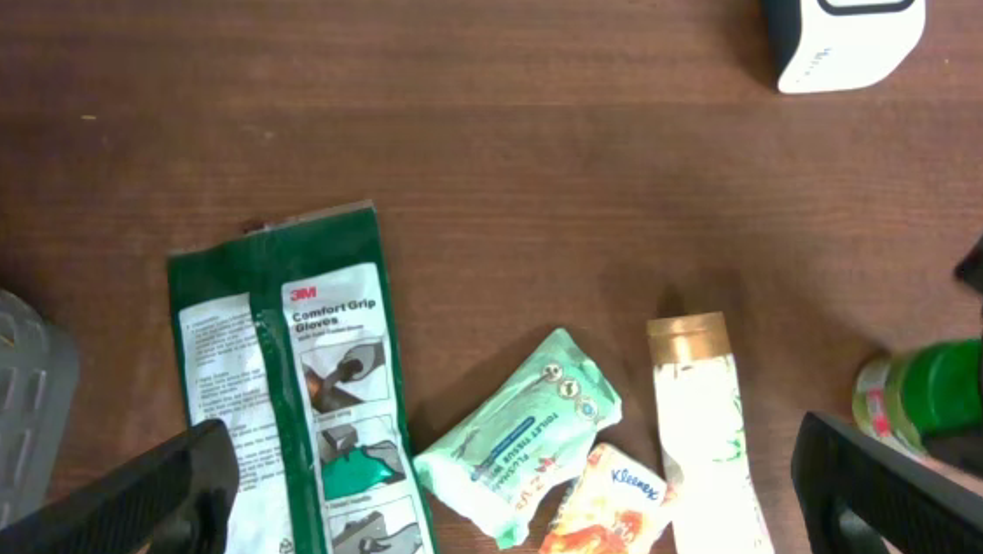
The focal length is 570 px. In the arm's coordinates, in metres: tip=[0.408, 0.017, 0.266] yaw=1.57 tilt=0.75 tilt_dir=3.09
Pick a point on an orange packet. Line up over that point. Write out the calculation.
Orange packet: pixel (611, 518)
Spot straight below the gripper: (497, 427)
Offset right in the image ≈ 0.067 m
Offset up in the image ≈ -0.049 m
Image right, in the arm's axes = (cos(yaw), sin(yaw)) = (cos(1.57), sin(1.57)) = (0.001, 1.000)
Image up, in the arm's axes = (-sin(yaw), cos(yaw)) = (-1.000, 0.001)
Move = offset right · image right + offset up · image up = 0.067 · (0.001, 1.000) + (-0.049) · (-1.000, 0.001) = (0.049, 0.067) m
Goal = tip + move = (0.408, 0.017) + (0.049, 0.067) = (0.457, 0.084) m
Length of the move = √(0.049² + 0.067²) = 0.083 m
Already lined up (within 0.02 m)? 0.083 ≥ 0.02, so no
